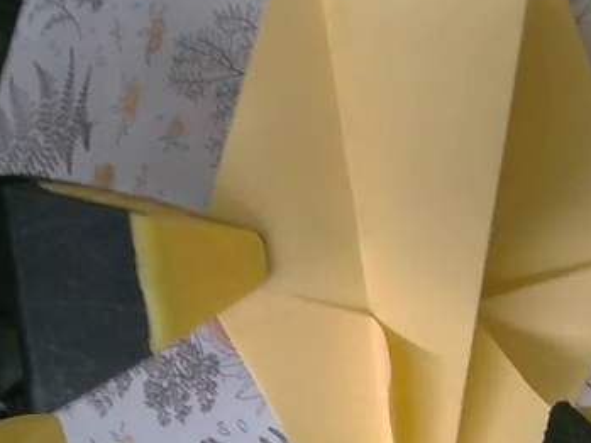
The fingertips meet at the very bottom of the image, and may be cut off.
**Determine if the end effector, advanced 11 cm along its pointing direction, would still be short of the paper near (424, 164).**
no

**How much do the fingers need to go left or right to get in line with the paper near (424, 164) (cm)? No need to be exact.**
It comes to 3 cm to the right.

